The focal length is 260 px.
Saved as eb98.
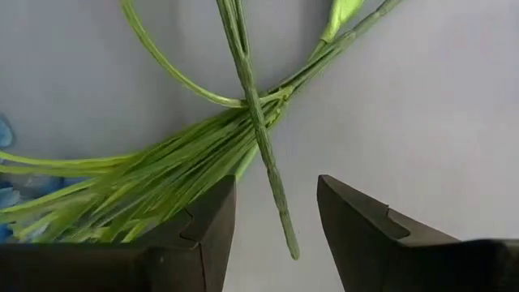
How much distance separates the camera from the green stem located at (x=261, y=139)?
0.137 m.
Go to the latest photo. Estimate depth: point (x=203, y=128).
0.134 m.
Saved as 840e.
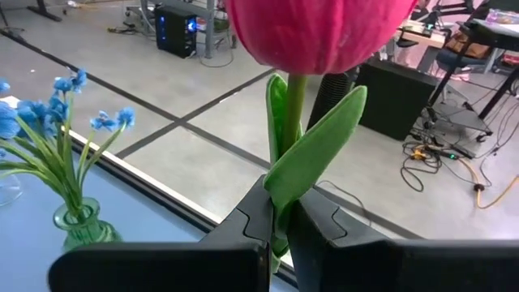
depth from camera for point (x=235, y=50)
3.694 m.
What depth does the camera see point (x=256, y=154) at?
1.988 m.
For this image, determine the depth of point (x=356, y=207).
1.735 m.
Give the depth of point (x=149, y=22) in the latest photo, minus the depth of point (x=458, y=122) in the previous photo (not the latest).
3.372 m.
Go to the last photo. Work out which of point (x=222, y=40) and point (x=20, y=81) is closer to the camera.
Point (x=20, y=81).
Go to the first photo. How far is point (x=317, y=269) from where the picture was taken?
0.155 m.
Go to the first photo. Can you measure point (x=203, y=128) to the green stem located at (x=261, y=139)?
0.030 m.
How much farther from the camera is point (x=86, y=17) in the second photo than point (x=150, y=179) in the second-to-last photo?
3.762 m.
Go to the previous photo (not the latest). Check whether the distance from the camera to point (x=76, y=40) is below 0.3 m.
Yes.
